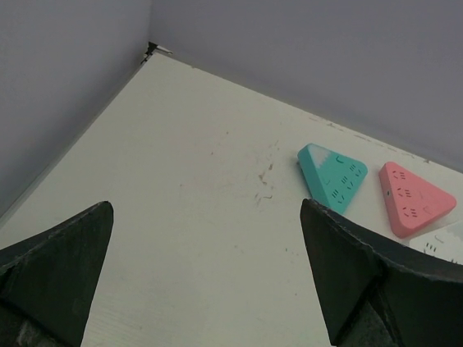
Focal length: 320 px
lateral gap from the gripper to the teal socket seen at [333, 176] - right by 19 centimeters
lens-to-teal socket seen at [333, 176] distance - 54 centimeters
